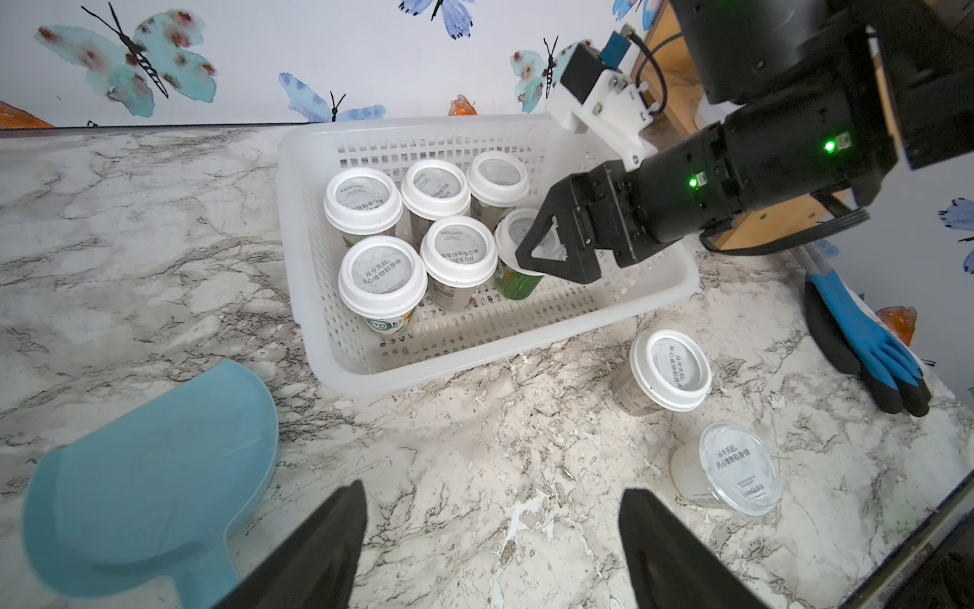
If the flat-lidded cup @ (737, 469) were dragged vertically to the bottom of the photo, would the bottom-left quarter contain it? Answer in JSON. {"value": "no"}
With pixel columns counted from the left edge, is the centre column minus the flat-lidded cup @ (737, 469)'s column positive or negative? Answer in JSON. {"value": "negative"}
